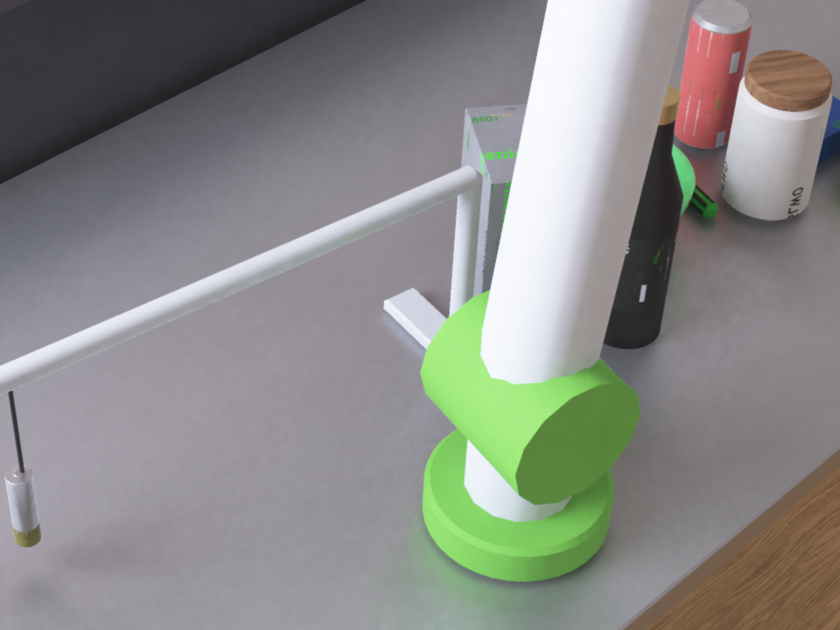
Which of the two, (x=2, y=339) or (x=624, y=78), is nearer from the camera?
(x=624, y=78)

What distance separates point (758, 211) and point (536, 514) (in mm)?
438

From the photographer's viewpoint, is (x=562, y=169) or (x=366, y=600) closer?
(x=562, y=169)

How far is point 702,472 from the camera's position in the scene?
1428 mm

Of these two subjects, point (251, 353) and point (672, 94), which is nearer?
point (672, 94)

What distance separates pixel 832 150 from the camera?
1719mm

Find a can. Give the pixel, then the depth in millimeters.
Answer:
[712,73], 1663 millimeters

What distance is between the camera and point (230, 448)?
1.426 meters

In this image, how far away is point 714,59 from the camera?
165.4 cm

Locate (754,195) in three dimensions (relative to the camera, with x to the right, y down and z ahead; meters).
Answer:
(0.289, -0.103, 1.632)

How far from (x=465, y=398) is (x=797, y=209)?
49.5cm

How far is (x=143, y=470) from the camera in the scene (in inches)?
55.37

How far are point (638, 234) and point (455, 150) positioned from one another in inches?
12.24

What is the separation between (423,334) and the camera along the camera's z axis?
1.511 m

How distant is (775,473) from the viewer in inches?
56.31

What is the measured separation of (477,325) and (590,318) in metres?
0.097

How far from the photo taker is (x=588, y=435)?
1.274m

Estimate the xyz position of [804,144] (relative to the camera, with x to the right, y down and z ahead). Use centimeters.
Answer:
(32.5, -14.4, 159.4)
